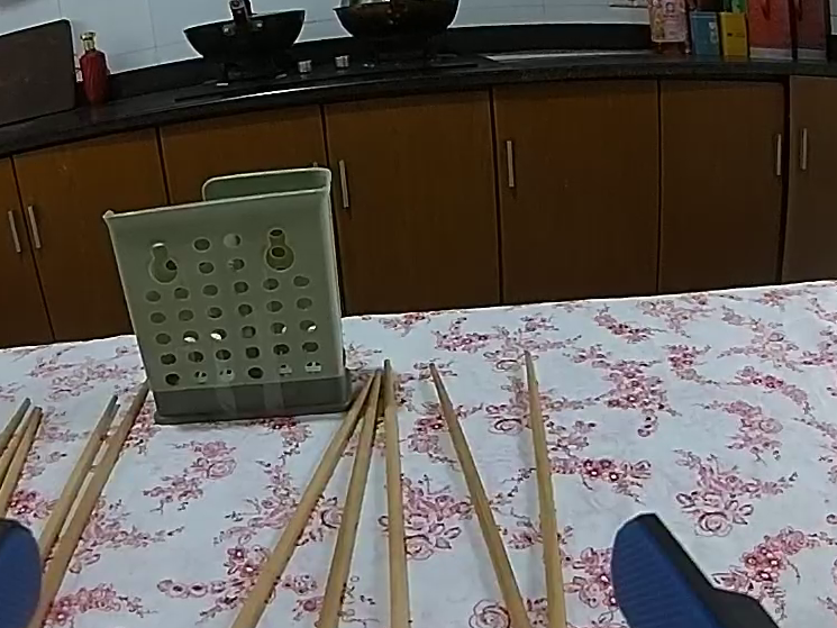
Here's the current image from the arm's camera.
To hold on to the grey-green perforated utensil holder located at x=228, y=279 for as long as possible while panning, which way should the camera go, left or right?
Left

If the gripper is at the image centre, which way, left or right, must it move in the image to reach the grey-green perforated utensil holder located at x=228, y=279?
Left

